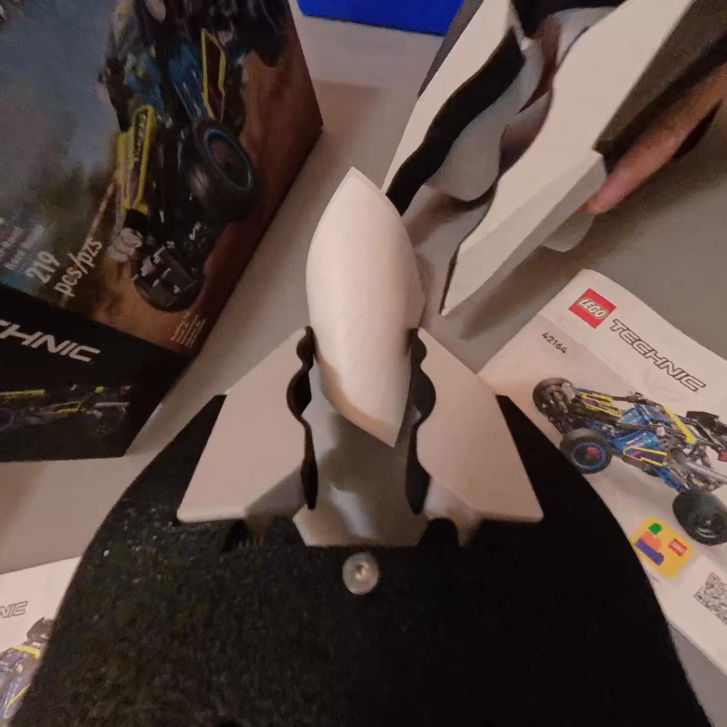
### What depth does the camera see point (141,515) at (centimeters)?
Around 6.2 cm.

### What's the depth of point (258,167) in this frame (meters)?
I'd say 0.178 m.

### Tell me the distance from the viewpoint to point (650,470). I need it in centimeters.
13.2 cm.

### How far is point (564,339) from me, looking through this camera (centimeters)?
Around 15.3 cm.

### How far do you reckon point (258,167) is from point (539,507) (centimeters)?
roughly 20.9 cm

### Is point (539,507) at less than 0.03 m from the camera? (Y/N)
N

